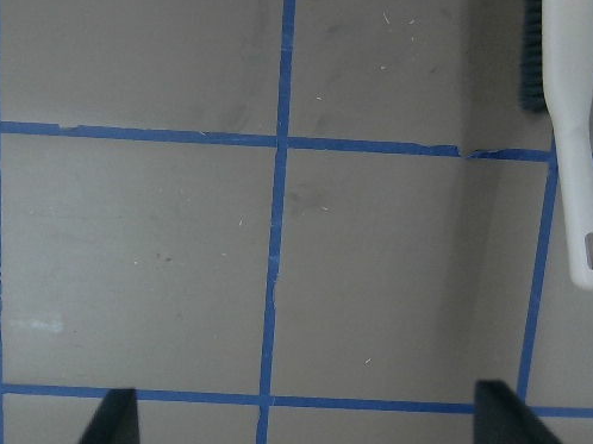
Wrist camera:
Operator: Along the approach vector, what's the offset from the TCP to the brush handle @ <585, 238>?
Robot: 24.8 cm
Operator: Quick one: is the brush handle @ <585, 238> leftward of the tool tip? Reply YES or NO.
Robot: NO
